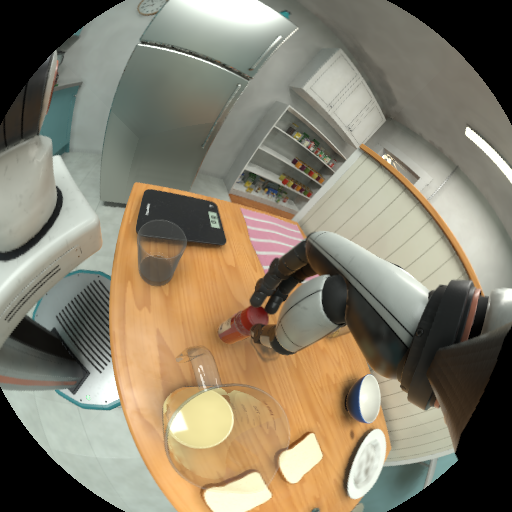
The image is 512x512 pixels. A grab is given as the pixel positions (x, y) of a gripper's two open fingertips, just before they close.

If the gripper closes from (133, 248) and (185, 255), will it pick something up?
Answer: Yes

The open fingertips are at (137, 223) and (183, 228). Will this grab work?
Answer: No

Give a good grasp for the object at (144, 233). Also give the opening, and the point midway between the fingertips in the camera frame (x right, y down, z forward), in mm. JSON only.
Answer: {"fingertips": [[134, 243], [185, 255]], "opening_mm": 90, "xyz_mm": [-157, -10, 252]}

